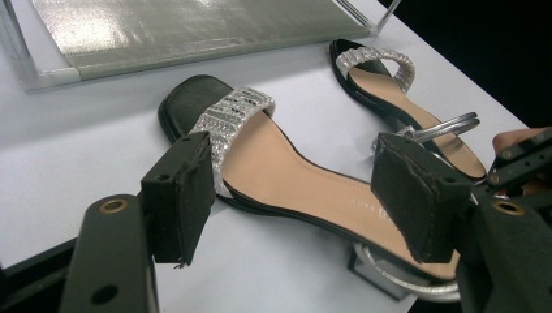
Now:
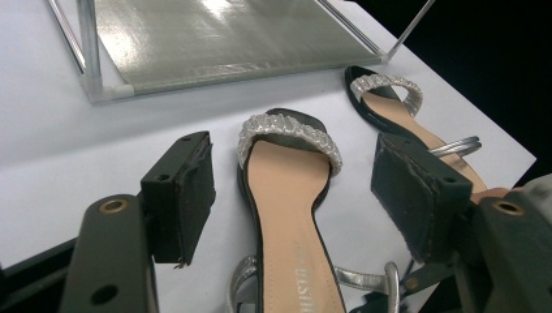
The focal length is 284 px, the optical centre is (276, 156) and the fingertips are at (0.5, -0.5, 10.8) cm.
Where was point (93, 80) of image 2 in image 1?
[20, 62]
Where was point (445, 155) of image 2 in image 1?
[441, 135]
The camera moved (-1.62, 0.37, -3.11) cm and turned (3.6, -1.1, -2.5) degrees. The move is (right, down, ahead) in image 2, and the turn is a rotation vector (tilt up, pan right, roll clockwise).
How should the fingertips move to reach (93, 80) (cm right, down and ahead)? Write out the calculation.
Same point in image 1: (20, 62)
Lens distortion: small
Corrected for the turn = (20, 62) rotated by (-3.6, 1.1, 2.5) degrees = (38, 72)
Parallax in x = 38 − 93 = -55 px
Pixels from centre = 38 − 276 = -238 px
Depth = (focal length × move right − pixels from centre × move ahead) ÷ parallax = (284 × (-1.62) − (-238) × (-3.11)) ÷ (-55) = (-460.08 − 740.18) ÷ (-55) = -1200.26 ÷ (-55) = 21.8 cm
Right of the camera ≈ -14.2 cm
Down from the camera ≈ -5.9 cm
From the fingertips = (right, down, depth) − fingertips = (-14.2, -5.9, 21.8) − (0.5, -0.5, 10.8) = (-14.7, -5.4, 11.0) cm
Is that point where the fingertips would close? no
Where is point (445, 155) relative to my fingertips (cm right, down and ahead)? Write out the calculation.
Same point in image 1: (441, 135)
Lens distortion: small
Corrected for the turn = (441, 135) rotated by (-3.6, 1.1, 2.5) degrees = (448, 160)
Parallax in y = 160 − 155 = 5 px, too small to triangulate
Depth by eye ≈ 29.5 cm
Right of the camera ≈ 17.8 cm
Down from the camera ≈ -0.1 cm
From the fingertips = (right, down, depth) − fingertips = (17.8, -0.1, 29.5) − (0.5, -0.5, 10.8) = (17.3, 0.4, 18.7) cm
Is that point where the fingertips would close? no
